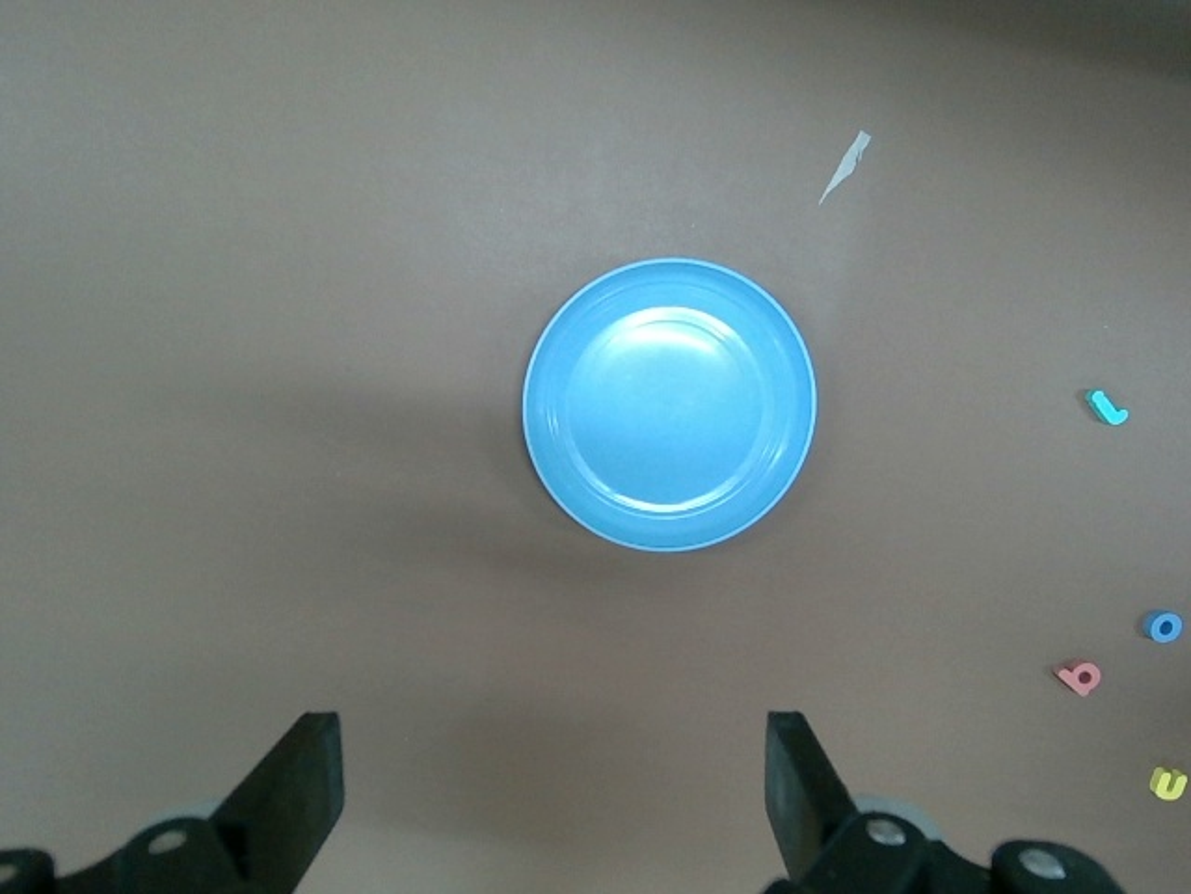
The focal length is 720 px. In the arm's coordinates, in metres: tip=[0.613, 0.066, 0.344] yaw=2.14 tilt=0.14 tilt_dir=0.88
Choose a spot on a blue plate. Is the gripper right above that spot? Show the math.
Blue plate: pixel (559, 401)
Where the gripper would land: (564, 438)
Gap right in the image: about -0.003 m
Gap up in the image: about 0.025 m
Image right, in the arm's axes = (cos(yaw), sin(yaw)) = (cos(2.14), sin(2.14)) = (-0.539, 0.842)
Image up, in the arm's axes = (-sin(yaw), cos(yaw)) = (-0.842, -0.539)
Move = gap right * image right + gap up * image up = -0.003 * (-0.539, 0.842) + 0.025 * (-0.842, -0.539) = (-0.019, -0.016) m
New position = tip + move = (0.613, 0.066) + (-0.019, -0.016) = (0.594, 0.050) m
Length of the move = sqrt((-0.019)^2 + (-0.016)^2) = 0.025 m
Lined up (within 0.02 m)? 0.025 >= 0.02, so no
